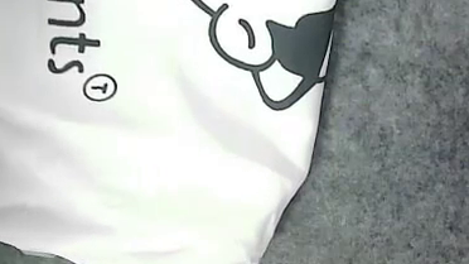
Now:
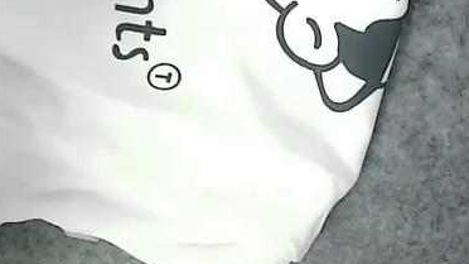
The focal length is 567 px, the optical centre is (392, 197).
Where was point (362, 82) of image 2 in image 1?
[299, 78]
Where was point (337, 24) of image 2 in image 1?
[268, 22]
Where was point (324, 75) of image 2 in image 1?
[261, 74]
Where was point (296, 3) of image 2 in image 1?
[227, 5]
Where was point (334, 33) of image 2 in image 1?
[267, 31]
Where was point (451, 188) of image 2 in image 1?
[407, 176]
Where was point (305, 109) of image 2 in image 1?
[246, 110]
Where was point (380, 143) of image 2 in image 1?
[329, 138]
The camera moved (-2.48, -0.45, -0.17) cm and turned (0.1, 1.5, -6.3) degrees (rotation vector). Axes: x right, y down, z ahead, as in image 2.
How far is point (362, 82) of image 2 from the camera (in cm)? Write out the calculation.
Match in image 1: (299, 78)
Lens distortion: small
With the camera's turn undone = (299, 78) rotated by (-0.1, -1.5, 6.3) degrees = (297, 68)
Shift in x = 297 − 362 = -65 px
Pixels from centre = 297 − 392 = -95 px
Depth = (focal length × move right − pixels from centre × move ahead) / shift = (567 × (-2.48) − (-95) × (-0.17)) / (-65) = (-1406.16 − 16.15) / (-65) = -1422.31 / (-65) = 21.9 cm
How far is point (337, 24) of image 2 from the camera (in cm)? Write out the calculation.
Match in image 1: (268, 22)
Lens distortion: small
With the camera's turn undone = (268, 22) rotated by (-0.1, -1.5, 6.3) degrees = (273, 9)
Shift in x = 273 − 337 = -64 px
Pixels from centre = 273 − 392 = -119 px
Depth = (focal length × move right − pixels from centre × move ahead) / shift = (567 × (-2.48) − (-119) × (-0.17)) / (-64) = (-1406.16 − 20.23) / (-64) = -1426.39 / (-64) = 22.3 cm
